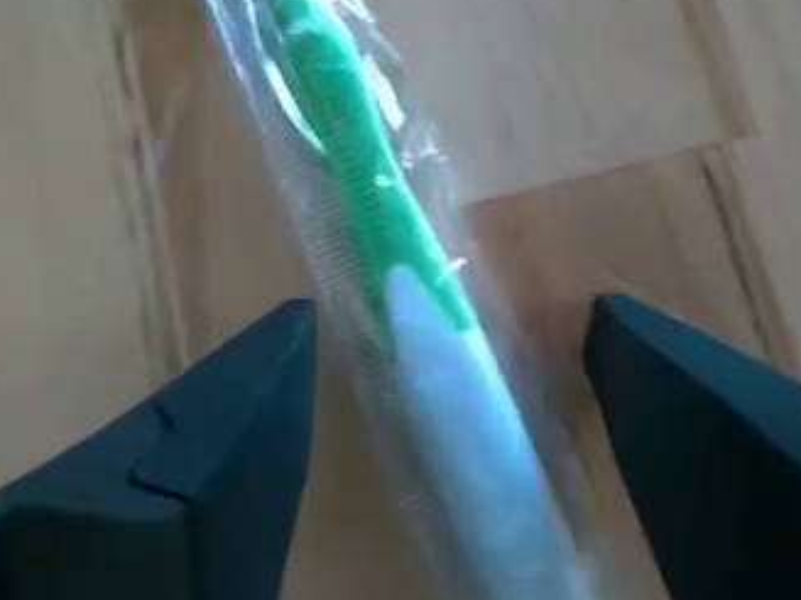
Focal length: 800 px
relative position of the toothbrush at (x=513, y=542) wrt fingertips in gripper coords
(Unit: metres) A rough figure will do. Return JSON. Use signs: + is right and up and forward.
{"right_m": 0.00, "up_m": -0.01, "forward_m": -0.03}
